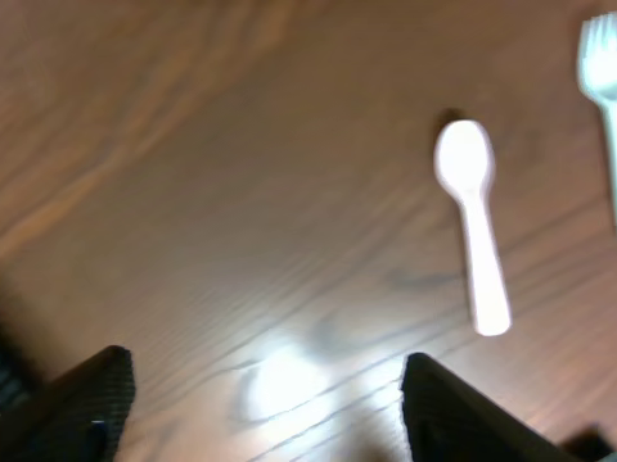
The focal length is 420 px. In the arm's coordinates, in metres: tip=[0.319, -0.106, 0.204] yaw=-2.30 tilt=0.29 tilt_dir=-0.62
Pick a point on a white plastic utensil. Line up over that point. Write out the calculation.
White plastic utensil: at (464, 158)
Where the gripper would land: (276, 234)
Error right in the picture ≈ 0.129 m
Error up in the picture ≈ 0.056 m
Picture right, in the arm's axes = (cos(yaw), sin(yaw)) = (cos(-2.30), sin(-2.30)) = (-0.666, -0.746)
Picture up, in the arm's axes = (-sin(yaw), cos(yaw)) = (0.746, -0.666)
Move = error right × picture right + error up × picture up = 0.129 × (-0.666, -0.746) + 0.056 × (0.746, -0.666) = (-0.044, -0.134) m
Goal = tip + move = (0.319, -0.106) + (-0.044, -0.134) = (0.275, -0.240) m
Distance to move = √((-0.044)² + (-0.134)²) = 0.141 m
Already lined up (within 0.02 m)? 0.141 ≥ 0.02, so no
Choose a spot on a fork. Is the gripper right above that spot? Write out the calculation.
Fork: at (604, 72)
Where the gripper would land: (276, 234)
Error right in the picture ≈ 0.220 m
Error up in the picture ≈ 0.115 m
Picture right, in the arm's axes = (cos(yaw), sin(yaw)) = (cos(-2.30), sin(-2.30)) = (-0.666, -0.746)
Picture up, in the arm's axes = (-sin(yaw), cos(yaw)) = (0.746, -0.666)
Move = error right × picture right + error up × picture up = 0.220 × (-0.666, -0.746) + 0.115 × (0.746, -0.666) = (-0.061, -0.241) m
Goal = tip + move = (0.319, -0.106) + (-0.061, -0.241) = (0.258, -0.347) m
Distance to move = √((-0.061)² + (-0.241)²) = 0.249 m
Lined up (within 0.02 m)? 0.249 ≥ 0.02, so no
